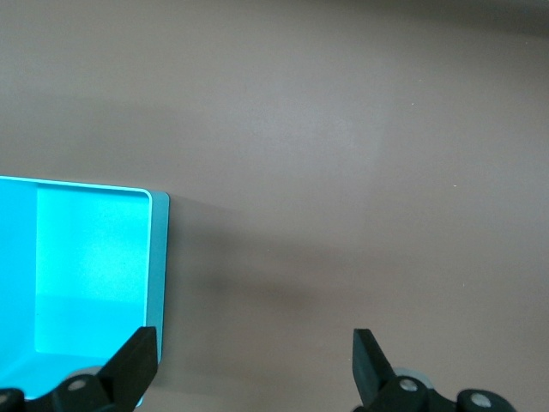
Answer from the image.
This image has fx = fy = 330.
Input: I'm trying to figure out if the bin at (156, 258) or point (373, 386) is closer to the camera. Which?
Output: point (373, 386)
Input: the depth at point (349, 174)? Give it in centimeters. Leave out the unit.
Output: 55.2
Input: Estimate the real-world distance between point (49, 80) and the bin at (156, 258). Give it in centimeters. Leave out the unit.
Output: 34.5
